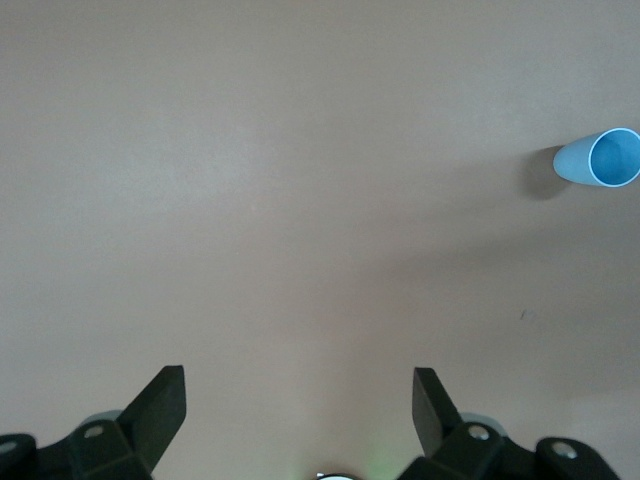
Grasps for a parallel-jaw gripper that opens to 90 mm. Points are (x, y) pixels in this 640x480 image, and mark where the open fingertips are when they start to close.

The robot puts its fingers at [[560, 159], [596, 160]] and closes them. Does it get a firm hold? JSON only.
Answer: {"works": true}

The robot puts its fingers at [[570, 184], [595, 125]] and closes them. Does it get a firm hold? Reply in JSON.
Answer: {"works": false, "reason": "blocked"}

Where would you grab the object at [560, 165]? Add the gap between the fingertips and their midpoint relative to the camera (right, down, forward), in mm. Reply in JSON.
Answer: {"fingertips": [[580, 190], [583, 128]], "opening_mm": 88, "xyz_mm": [374, -122, 555]}

